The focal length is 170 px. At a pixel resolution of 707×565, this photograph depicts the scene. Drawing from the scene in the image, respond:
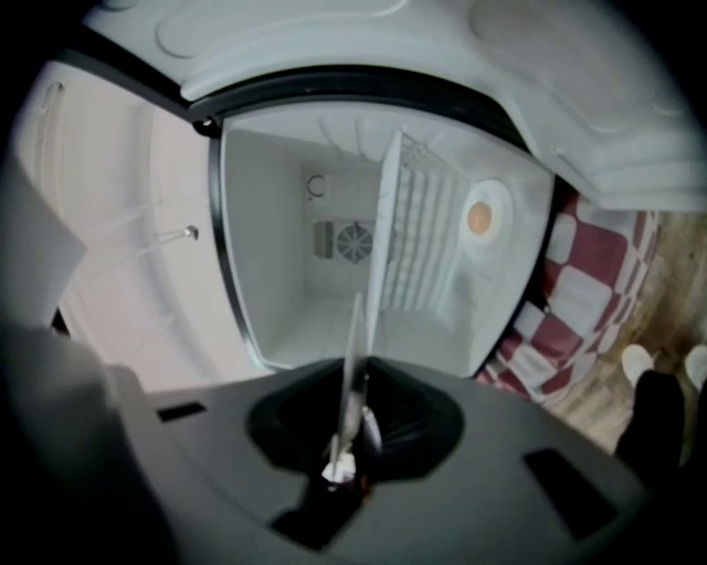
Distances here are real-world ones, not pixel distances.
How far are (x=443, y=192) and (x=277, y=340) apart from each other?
469mm

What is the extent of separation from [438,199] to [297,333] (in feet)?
1.389

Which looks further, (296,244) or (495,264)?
(296,244)

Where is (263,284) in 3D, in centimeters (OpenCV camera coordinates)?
(-15.3, 0.9, 25.3)

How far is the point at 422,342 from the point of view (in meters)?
0.342

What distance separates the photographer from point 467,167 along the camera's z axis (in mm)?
213

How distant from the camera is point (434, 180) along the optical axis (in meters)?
0.308

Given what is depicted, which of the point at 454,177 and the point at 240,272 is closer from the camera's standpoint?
the point at 240,272

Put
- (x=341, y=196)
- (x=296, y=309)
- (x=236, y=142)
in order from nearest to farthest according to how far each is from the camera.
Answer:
(x=236, y=142), (x=341, y=196), (x=296, y=309)

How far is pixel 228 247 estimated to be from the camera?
174 millimetres

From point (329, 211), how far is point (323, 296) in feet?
0.714

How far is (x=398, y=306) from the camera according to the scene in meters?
0.446

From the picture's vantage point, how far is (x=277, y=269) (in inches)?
11.60

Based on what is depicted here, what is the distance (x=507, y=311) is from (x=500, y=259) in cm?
8.6

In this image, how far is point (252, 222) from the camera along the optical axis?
20.4 cm

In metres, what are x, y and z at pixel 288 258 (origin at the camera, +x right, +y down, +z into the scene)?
(-0.141, -0.041, 0.330)

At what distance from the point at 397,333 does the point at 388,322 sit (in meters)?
0.040

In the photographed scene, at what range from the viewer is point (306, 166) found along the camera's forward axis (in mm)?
298

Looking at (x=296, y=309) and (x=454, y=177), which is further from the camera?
(x=296, y=309)

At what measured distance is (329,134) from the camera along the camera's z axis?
165mm

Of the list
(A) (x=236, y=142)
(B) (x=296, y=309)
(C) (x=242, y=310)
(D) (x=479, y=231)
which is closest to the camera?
(A) (x=236, y=142)

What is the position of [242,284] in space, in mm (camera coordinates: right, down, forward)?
(-157, 8, 203)

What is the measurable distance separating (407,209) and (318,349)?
1.134 ft
